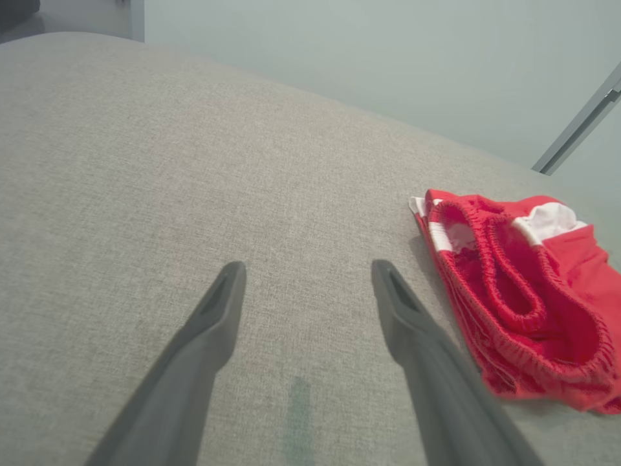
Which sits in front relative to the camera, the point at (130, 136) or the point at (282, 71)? The point at (130, 136)
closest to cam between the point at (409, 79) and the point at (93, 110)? The point at (93, 110)
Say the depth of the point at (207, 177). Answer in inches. Approximately 8.7 inches
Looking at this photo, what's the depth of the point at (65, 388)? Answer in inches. Approximately 4.9 inches
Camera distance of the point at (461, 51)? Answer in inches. Approximately 24.1 inches
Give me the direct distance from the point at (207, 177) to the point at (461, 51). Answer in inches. Approximately 24.7 inches
